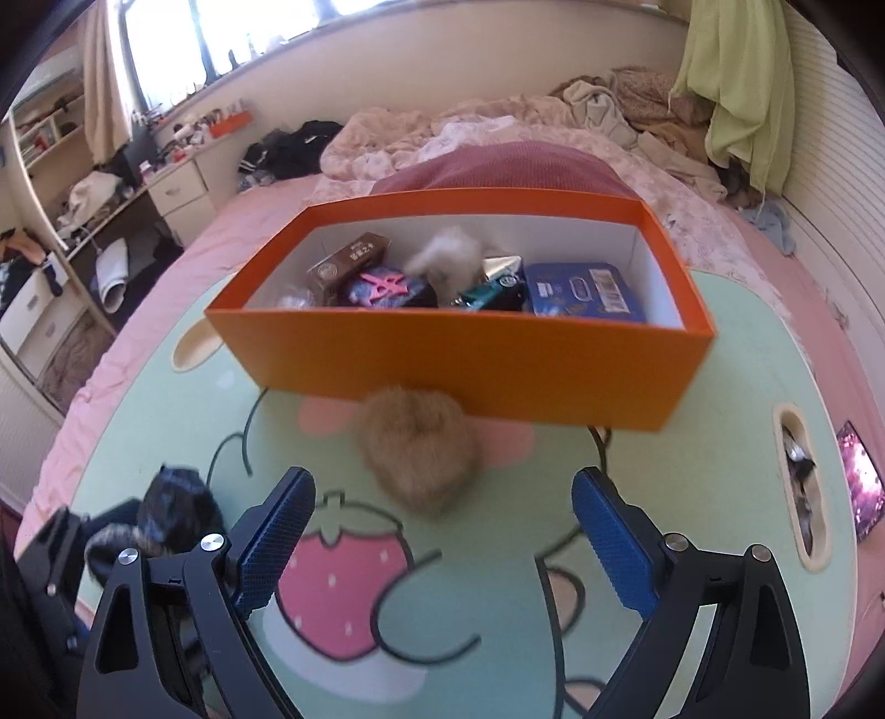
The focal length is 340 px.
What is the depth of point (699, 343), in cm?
10.0
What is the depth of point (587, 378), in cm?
13.0
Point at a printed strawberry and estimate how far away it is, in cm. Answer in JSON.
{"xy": [352, 552], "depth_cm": 13.5}
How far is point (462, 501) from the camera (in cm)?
14.5
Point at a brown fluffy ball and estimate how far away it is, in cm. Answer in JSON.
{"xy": [419, 443], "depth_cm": 13.4}
